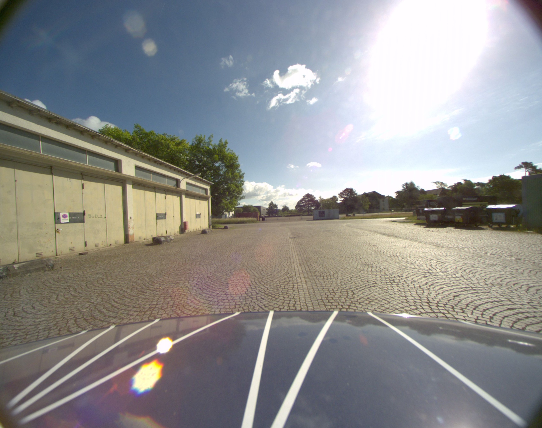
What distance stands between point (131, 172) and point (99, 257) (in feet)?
18.2

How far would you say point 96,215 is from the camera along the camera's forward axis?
9.36 m

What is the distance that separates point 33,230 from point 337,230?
1764 cm

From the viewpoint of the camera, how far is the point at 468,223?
13.3 metres

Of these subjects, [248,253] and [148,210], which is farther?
[148,210]

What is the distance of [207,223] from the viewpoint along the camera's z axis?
22.2 m

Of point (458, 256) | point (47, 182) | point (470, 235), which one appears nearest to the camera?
point (458, 256)

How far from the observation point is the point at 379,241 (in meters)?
10.2

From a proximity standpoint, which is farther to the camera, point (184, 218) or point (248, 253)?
point (184, 218)

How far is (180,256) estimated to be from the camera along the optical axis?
7895 mm

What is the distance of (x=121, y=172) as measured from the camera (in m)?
10.8

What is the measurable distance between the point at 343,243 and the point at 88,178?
12.8 m

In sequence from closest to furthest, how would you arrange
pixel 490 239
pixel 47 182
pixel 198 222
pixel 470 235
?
pixel 47 182
pixel 490 239
pixel 470 235
pixel 198 222

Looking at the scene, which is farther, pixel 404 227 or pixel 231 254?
pixel 404 227

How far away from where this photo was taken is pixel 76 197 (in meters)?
8.48

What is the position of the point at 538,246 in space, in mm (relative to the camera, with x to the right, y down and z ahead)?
(10221, 1164, 7297)

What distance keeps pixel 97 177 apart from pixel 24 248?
13.4 ft

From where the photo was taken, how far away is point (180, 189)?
1667 centimetres

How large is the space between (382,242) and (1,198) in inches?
605

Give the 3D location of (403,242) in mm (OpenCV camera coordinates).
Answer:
(7114, 1410, 10278)

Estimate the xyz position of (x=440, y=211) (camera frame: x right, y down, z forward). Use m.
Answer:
(13.67, -0.40, 15.45)

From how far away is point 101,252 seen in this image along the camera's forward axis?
30.4ft

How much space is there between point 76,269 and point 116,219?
502cm
